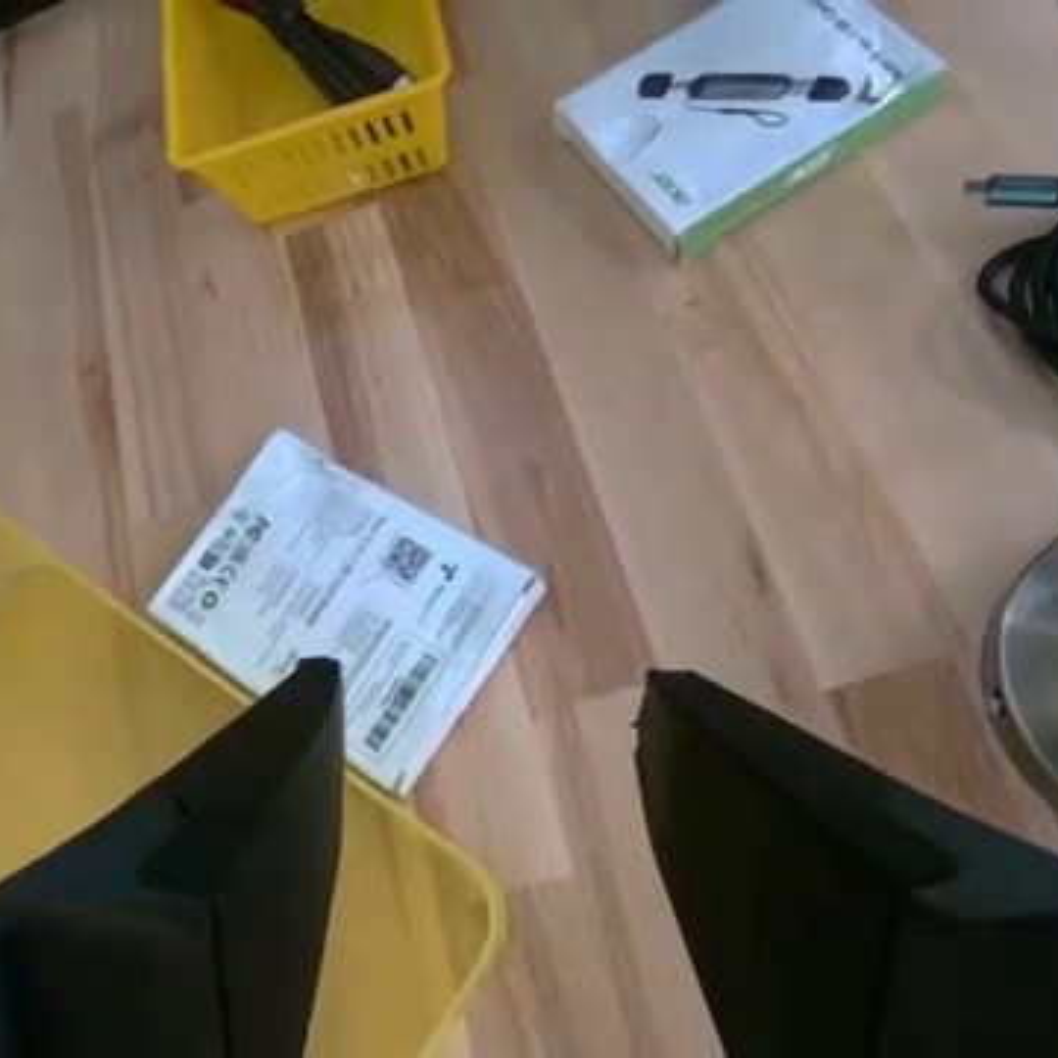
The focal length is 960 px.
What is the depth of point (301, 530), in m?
0.343
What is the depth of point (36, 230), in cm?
46.2
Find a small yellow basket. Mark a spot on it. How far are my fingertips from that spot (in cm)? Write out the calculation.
Where the fingertips would meet: pixel (506, 697), depth ≈ 10.9 cm
Small yellow basket: pixel (292, 151), depth ≈ 37.4 cm
Ahead = object depth − fingertip depth = 37.4 − 10.9 = 26.5 cm
Right of the fingertips ≈ -5.8 cm
Down from the fingertips ≈ -16.9 cm
Straight-line distance = √(ahead² + right² + down²) = √(26.5² + (-5.8)² + (-16.9)²) = 32.0 cm
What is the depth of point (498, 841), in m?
0.300
